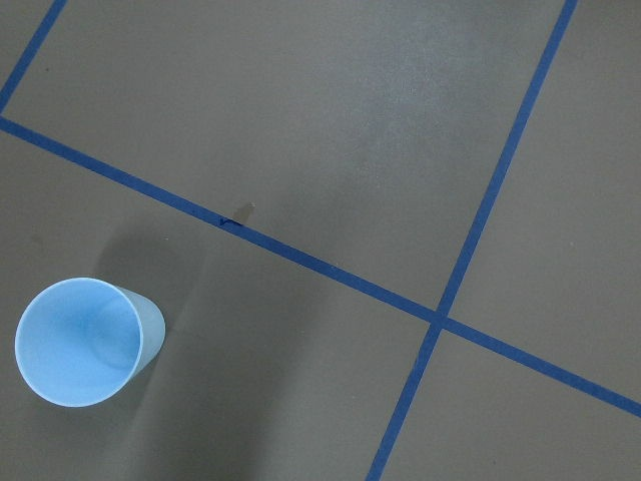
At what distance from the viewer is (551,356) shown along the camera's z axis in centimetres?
37.2

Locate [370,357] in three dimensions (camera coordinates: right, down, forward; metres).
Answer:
(0.039, 0.094, 0.365)

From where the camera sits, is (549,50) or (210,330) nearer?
(210,330)

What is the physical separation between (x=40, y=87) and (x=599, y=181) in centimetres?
47.3

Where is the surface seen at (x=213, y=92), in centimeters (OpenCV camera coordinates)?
(-8.9, -12.2, 38.5)

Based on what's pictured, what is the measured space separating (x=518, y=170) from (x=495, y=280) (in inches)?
3.72

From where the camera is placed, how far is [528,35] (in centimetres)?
40.3

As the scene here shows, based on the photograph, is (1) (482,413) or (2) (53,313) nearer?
(2) (53,313)

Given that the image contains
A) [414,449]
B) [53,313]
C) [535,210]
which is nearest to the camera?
[53,313]

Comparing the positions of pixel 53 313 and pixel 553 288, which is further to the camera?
pixel 553 288

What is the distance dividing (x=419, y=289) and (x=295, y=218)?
115 millimetres

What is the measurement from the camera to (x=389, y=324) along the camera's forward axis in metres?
0.369

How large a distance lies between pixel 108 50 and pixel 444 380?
1.266 ft

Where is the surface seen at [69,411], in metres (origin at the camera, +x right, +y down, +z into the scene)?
(-0.192, 0.132, 0.353)

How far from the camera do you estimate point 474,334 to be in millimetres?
371

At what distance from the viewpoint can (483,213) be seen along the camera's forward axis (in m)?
0.382

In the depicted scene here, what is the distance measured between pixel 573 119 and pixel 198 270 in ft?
1.115

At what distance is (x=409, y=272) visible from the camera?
1.228 feet

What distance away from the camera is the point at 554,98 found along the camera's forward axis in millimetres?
398

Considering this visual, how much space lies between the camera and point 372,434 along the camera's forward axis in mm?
359

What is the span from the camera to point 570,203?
38.7 centimetres

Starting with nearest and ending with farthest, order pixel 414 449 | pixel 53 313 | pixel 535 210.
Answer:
1. pixel 53 313
2. pixel 414 449
3. pixel 535 210

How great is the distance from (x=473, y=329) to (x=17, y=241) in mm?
370
